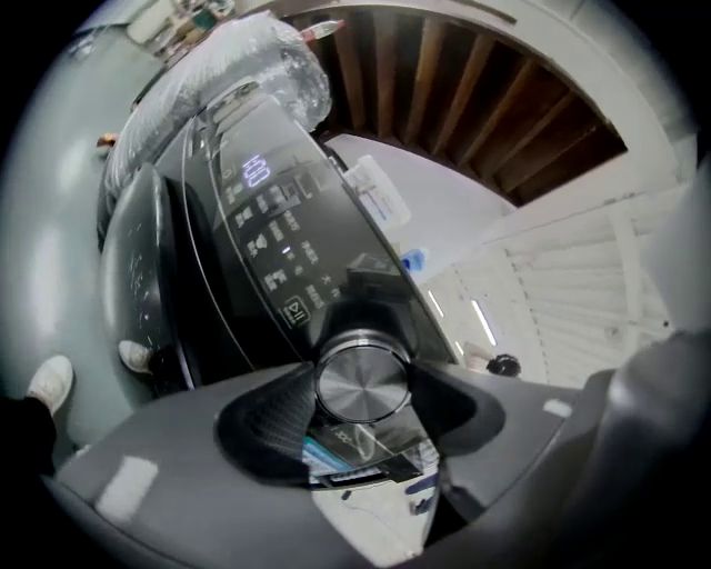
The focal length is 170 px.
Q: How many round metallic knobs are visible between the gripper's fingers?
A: One
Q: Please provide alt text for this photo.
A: A wide-angle view shows a grey gripper reaching toward the controls of a dark, glossy appliance.
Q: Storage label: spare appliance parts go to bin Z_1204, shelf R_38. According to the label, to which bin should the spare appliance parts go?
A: Z_1204
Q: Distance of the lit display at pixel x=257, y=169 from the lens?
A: 110 millimeters.
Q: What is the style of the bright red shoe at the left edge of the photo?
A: The shoe is white, not red.
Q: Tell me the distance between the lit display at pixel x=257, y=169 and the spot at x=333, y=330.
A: Straight line: 143 millimeters.
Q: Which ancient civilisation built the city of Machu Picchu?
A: Machu Picchu was built by the Inca civilisation in the fifteenth century.
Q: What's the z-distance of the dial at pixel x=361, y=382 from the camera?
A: About 97 millimeters from the camera.
